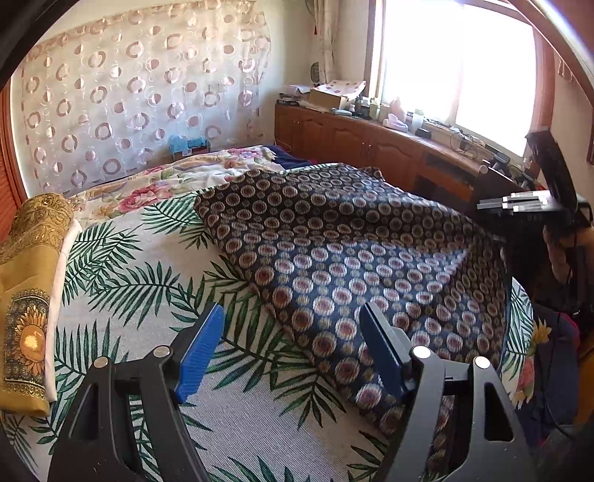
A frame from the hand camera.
[INFO] lens-to-floral blanket near (178,177) distance (centimeters): 94.6
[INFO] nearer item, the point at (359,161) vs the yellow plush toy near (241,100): Yellow plush toy not found
[INFO] lens-to-point at (246,406) distance (centimeters): 11.7
[INFO] depth of the wooden cabinet near (371,148) (centimeters): 127.2
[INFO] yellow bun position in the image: Not in the image
